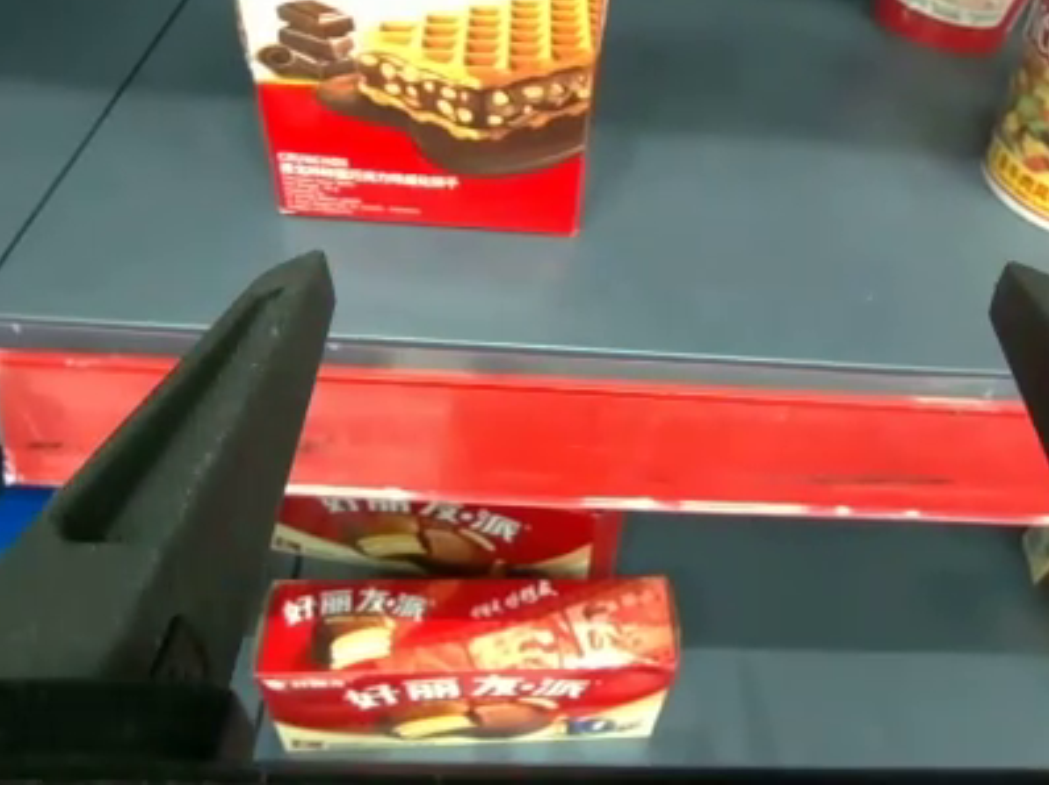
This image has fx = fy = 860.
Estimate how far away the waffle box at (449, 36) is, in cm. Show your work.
Physical size ≈ 10.3 cm
Edges: (246, 36), (602, 36)
Apparent size = 602 − 246 = 356 px
Distance from the camera = focal length × physical size / apparent size = 860 × 10.3 / 356 = 24.9 cm
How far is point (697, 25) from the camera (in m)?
0.427
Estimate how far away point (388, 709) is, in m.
0.544
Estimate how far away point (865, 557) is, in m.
0.747
